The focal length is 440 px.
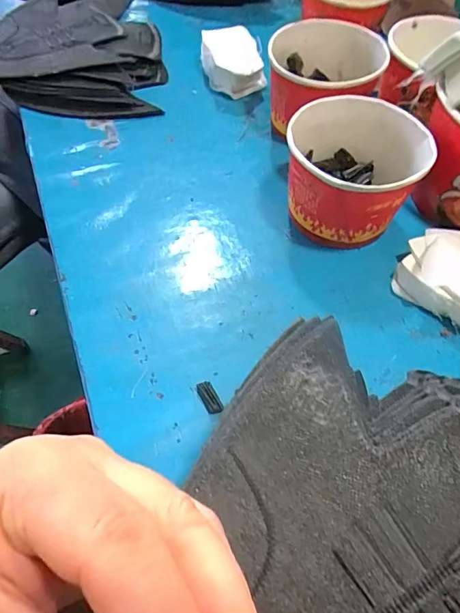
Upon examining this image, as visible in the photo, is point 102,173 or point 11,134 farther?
point 11,134

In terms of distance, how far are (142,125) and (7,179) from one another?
0.302 metres

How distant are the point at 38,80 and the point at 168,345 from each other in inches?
13.48

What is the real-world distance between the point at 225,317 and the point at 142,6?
53.9 cm

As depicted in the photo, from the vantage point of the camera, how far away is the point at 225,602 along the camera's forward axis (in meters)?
0.109

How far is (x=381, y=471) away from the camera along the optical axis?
186 mm

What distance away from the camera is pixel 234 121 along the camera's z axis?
0.505 meters

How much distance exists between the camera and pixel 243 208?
0.433m

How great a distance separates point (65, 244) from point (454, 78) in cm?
35.3

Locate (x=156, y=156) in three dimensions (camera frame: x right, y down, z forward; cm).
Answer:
(-7.6, -15.5, 45.8)

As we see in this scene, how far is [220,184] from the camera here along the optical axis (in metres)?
0.445

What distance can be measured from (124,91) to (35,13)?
0.588 feet

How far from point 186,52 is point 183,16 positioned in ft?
0.373

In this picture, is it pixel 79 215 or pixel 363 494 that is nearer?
pixel 363 494

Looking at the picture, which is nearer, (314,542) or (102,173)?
(314,542)

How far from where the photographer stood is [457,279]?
35.4 centimetres

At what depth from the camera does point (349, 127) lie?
41.0cm

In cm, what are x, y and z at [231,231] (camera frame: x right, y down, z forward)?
(0.1, -7.1, 41.5)

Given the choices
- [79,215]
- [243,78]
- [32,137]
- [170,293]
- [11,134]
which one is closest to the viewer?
[170,293]

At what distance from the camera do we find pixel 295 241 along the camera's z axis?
1.346 ft

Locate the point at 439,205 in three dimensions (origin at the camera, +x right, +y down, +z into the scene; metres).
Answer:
(0.199, -0.095, 0.418)

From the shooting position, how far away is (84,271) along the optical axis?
376 mm

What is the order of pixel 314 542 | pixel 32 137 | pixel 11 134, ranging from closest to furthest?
pixel 314 542 < pixel 32 137 < pixel 11 134
